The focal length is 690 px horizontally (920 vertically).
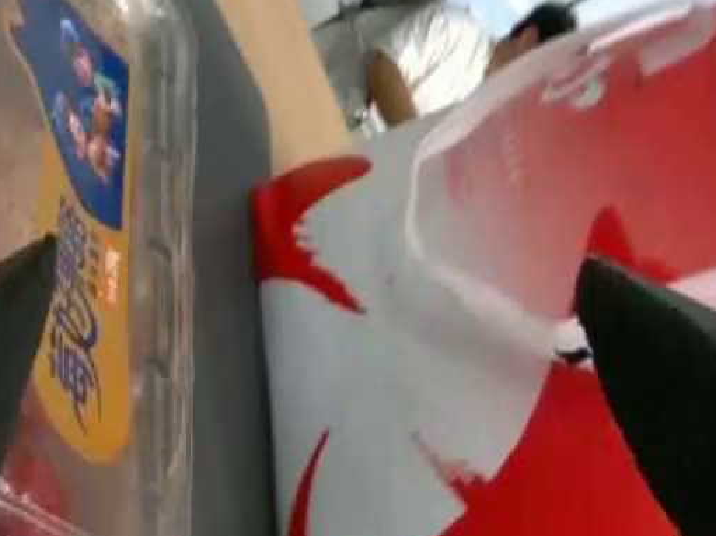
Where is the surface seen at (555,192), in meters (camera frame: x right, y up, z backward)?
(0.079, 0.023, -0.292)

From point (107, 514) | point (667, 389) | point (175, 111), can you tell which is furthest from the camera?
point (175, 111)

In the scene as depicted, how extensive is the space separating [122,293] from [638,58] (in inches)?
8.69

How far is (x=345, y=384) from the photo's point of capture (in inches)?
13.24

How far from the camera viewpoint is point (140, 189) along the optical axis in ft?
0.94

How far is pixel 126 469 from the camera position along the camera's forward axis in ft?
0.77

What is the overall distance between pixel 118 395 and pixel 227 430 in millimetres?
95

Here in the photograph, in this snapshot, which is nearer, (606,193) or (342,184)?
(606,193)

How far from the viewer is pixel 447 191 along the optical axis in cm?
30.9

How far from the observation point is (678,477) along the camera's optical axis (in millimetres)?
107

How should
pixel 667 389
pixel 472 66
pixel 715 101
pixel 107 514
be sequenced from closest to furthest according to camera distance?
pixel 667 389
pixel 107 514
pixel 715 101
pixel 472 66

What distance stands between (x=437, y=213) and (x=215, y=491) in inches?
5.37

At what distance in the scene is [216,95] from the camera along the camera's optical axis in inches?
16.89

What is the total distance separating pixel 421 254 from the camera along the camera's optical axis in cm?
29.3

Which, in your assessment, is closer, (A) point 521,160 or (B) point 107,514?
(B) point 107,514

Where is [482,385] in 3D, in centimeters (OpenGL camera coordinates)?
(5.0, -3.7, -29.1)

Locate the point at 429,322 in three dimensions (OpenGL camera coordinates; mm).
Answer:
(31, -19, -317)

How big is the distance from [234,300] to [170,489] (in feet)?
0.42

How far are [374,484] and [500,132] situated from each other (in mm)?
129

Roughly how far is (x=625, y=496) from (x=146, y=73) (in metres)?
0.24

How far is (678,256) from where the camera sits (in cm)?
26.0

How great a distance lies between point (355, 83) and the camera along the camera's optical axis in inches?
81.56

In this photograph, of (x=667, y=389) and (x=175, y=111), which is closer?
(x=667, y=389)
